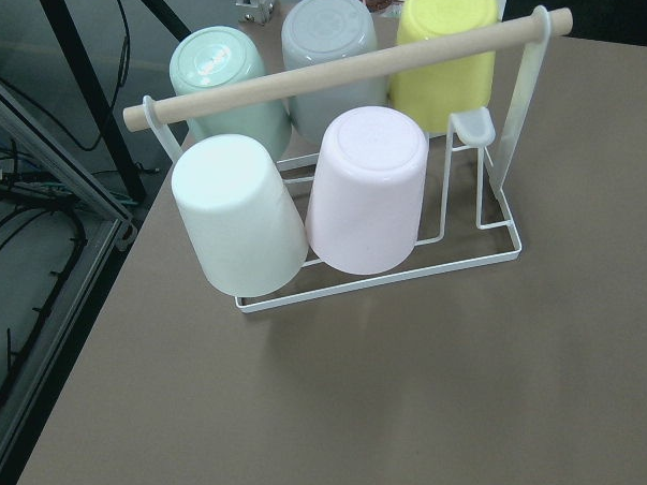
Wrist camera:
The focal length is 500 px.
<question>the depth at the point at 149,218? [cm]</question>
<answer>about 45.3 centimeters</answer>
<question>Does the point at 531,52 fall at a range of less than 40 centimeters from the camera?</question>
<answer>yes</answer>
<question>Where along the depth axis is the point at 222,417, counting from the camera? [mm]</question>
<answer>about 371 millimeters</answer>
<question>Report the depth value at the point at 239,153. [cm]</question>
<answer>about 27.2 centimeters</answer>
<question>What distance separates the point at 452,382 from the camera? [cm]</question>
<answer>about 36.1 centimeters</answer>
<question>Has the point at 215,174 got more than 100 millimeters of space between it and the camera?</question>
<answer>yes</answer>
